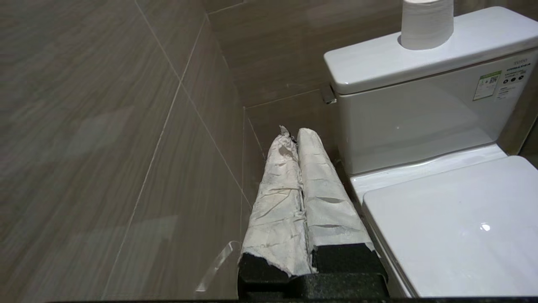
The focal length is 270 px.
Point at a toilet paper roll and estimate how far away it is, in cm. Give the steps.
Pixel: (426, 14)
Opposite edges: (402, 25), (453, 25)
Size in the image = 453 − 402 = 51 px
Actual size ≈ 10.5 cm
Distance = focal length × actual size ÷ size in the image = 270 × 10.5 ÷ 51 = 55.6 cm
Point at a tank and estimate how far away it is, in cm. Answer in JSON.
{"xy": [426, 102], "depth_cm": 61.6}
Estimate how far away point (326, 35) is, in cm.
75.5
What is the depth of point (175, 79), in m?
0.427
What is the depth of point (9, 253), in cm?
15.4
